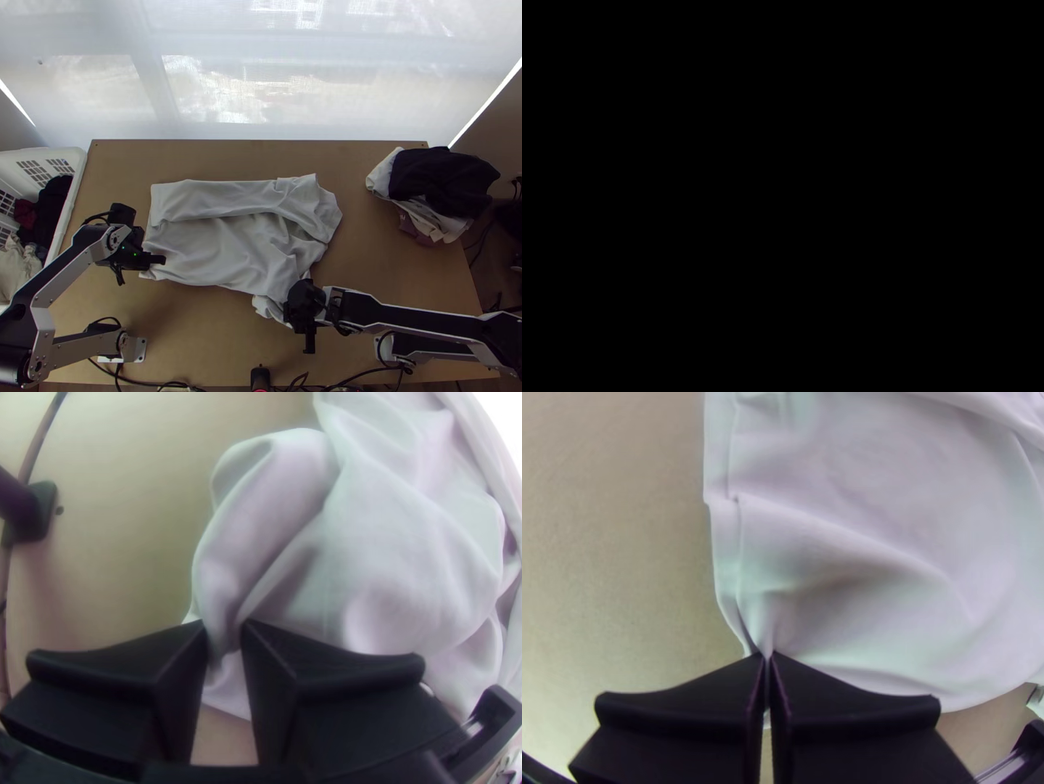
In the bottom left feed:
Length of the straight line joining the spot at pixel (28, 635) and the sleeve at (269, 507)? Reply in plain English. It comes to 168 mm.
Length of the straight line joining the spot at pixel (201, 731) and the spot at pixel (244, 722)? Reply in plain English. It comes to 24 mm.
Length of the straight line joining the spot at pixel (31, 618) and the spot at pixel (138, 481)? Reply in plain English. It comes to 117 mm.
Length of the straight line joining the spot at pixel (112, 600) and the spot at pixel (188, 561)? Reply in plain English. It comes to 49 mm.
what depth is the sleeve at (269, 507) at
Reply in plain English. Its depth is about 103 mm.
Tell me the distance between the camera and the spot at pixel (31, 618). Reply in plain English. Approximately 108 mm.
How far off is the spot at pixel (112, 600) from whoever took this picture? Reply in plain English. Looks like 120 mm.
For this image, determine the depth of the spot at pixel (138, 481). Reply in plain English. Looks like 131 mm.
